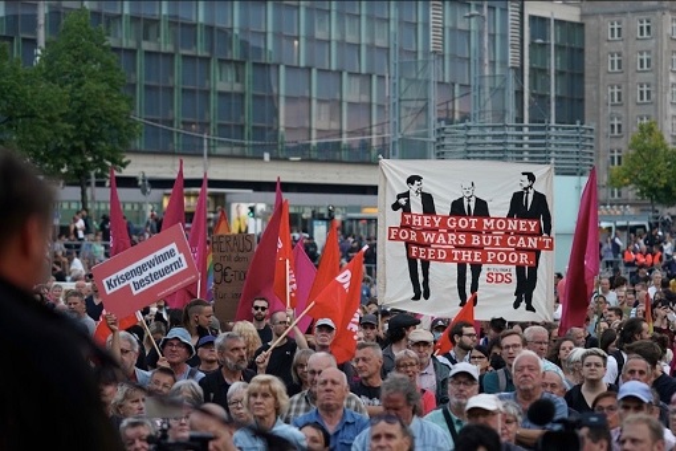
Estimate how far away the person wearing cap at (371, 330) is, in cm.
1500.4
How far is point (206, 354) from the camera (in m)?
12.17
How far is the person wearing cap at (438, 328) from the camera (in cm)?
1742.2
